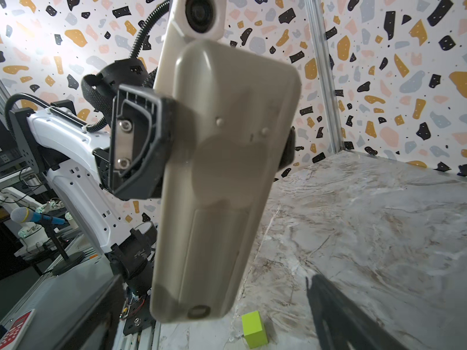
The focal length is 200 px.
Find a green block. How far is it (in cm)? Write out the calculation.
Pixel: (253, 326)
Endpoints: (243, 332), (264, 326)
Size in the image = √((264 - 243)² + (332 - 326)²) = 22 px
Real size ≈ 3.2 cm
Distance = focal length × real size / size in the image = 200 × 3.2 / 22 = 29.1 cm
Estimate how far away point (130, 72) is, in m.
0.201
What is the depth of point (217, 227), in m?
0.085
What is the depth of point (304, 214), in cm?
52.4
